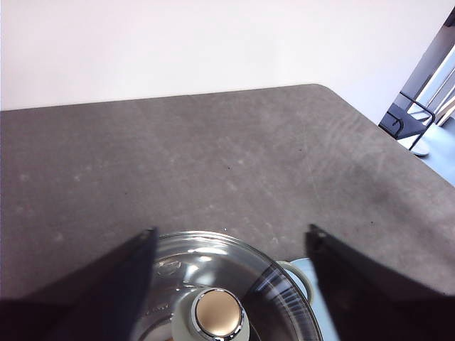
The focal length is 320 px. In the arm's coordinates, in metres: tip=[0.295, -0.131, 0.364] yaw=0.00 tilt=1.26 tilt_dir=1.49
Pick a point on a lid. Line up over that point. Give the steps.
Lid: at (234, 285)
Where the gripper would land: below the image
Offset right in the image ≈ 0.063 m
Offset up in the image ≈ 0.137 m
Image right, in the arm's axes = (cos(yaw), sin(yaw)) = (cos(0.00), sin(0.00)) = (1.000, 0.000)
Image up, in the arm's axes = (-sin(yaw), cos(yaw)) = (0.000, 1.000)
Move = offset right × image right + offset up × image up = 0.063 × (1.000, 0.000) + 0.137 × (0.000, 1.000) = (0.063, 0.137) m
New position = tip + move = (0.295, -0.131) + (0.063, 0.137) = (0.358, 0.006) m
Length of the move = √(0.063² + 0.137²) = 0.151 m
Lined up before the move (within 0.02 m)? 0.151 ≥ 0.02, so no
